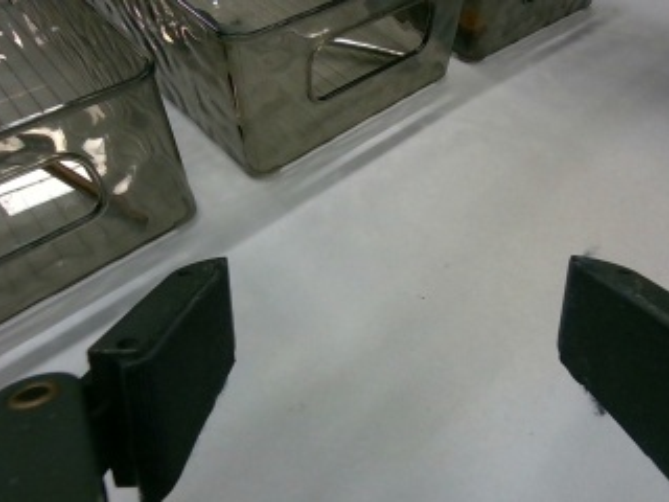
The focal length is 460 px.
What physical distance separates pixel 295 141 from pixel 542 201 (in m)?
0.13

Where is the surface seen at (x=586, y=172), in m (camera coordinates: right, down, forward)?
(0.138, -0.043, 0.240)

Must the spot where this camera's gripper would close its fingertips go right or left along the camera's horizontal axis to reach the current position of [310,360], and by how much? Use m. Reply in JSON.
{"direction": "left", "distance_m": 0.026}

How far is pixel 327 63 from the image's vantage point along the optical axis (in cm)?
28.4

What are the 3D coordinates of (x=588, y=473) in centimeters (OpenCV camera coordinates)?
(9.0, 7.9, 15.4)

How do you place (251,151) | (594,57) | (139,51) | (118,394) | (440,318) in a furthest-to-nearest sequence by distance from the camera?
(594,57) > (251,151) > (440,318) > (139,51) > (118,394)

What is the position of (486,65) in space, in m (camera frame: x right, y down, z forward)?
(0.102, -0.124, 0.297)

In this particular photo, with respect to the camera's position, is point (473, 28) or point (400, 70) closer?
point (400, 70)

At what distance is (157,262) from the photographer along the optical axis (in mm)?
204

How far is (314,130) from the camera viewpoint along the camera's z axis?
0.761 feet

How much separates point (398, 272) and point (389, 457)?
0.253ft

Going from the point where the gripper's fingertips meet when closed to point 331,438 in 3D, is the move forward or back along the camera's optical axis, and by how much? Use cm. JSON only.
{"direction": "forward", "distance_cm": 4.9}

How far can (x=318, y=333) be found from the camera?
7.27 inches

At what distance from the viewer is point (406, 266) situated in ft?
0.67

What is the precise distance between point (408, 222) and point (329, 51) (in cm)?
14.1

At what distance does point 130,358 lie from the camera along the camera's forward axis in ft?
0.22

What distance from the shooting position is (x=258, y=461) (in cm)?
15.7

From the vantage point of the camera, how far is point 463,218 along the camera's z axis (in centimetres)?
22.0

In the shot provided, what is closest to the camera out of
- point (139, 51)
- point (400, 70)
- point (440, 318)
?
point (139, 51)

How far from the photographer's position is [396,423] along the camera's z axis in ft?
0.54

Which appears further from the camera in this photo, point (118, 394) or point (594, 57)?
point (594, 57)

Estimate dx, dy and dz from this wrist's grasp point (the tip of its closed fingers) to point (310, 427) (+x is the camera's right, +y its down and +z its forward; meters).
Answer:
(-0.025, 0.056, 0.051)

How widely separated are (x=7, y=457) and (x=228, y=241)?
0.16 meters

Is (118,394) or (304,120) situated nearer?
(118,394)

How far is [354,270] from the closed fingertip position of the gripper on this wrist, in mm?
90

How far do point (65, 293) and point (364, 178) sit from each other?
0.473ft

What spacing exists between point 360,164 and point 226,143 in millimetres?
69
